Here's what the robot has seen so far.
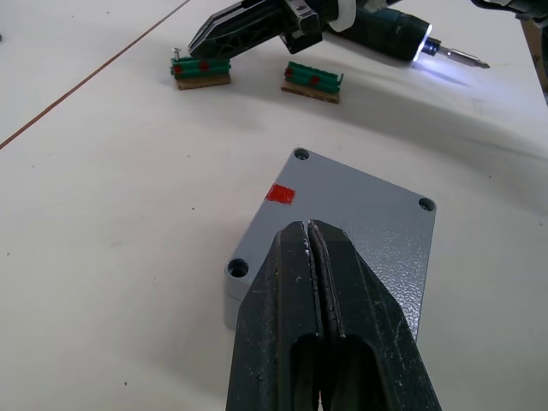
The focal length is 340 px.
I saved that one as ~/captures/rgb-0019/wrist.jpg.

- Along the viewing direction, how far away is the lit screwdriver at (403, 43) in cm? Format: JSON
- {"result_cm": 32.1}
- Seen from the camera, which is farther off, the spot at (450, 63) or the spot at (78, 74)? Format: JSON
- {"result": "spot at (450, 63)"}
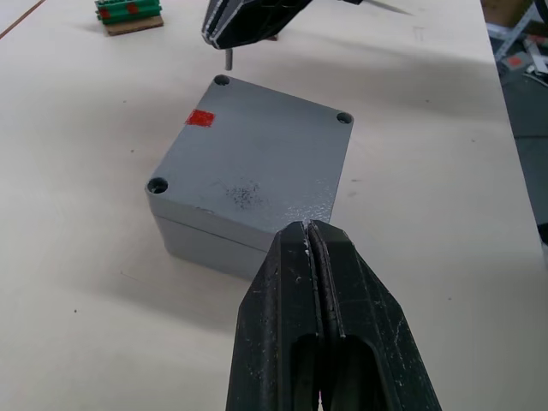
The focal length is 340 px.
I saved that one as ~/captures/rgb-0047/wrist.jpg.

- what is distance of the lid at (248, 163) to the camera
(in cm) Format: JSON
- {"result_cm": 13.6}
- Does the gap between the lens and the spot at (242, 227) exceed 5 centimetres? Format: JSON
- {"result": true}
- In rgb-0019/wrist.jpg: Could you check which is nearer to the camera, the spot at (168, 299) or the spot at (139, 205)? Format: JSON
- {"result": "spot at (168, 299)"}
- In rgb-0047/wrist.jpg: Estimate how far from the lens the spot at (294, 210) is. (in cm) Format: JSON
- {"result_cm": 11.9}
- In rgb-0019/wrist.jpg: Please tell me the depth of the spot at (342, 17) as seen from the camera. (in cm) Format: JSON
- {"result_cm": 24.9}
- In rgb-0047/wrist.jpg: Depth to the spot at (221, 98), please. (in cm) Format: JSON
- {"result_cm": 14.8}
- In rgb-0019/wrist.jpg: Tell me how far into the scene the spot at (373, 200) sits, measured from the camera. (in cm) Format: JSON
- {"result_cm": 14.8}
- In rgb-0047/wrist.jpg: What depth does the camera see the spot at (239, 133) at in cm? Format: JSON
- {"result_cm": 14.2}
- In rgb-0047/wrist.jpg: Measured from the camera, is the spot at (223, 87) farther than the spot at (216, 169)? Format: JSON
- {"result": true}
